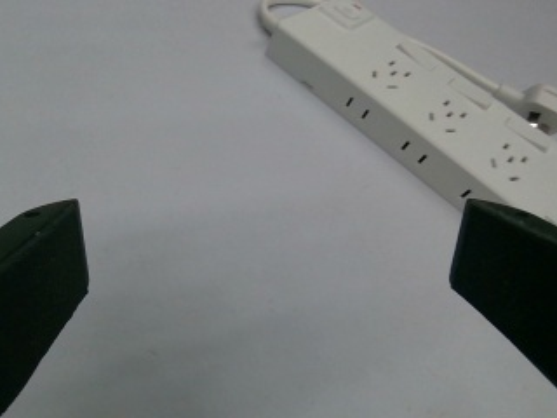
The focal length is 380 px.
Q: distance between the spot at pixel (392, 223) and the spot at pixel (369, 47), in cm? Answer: Roughly 12.6cm.
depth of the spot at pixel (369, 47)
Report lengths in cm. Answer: Approximately 26.1cm.
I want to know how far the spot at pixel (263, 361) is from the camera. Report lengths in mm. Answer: Estimated at 152mm.
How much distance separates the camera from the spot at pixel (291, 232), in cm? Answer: Its depth is about 19.0cm.
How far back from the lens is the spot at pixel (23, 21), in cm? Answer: I'd estimate 21.0cm.
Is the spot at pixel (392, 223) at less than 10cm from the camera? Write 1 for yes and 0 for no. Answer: 0
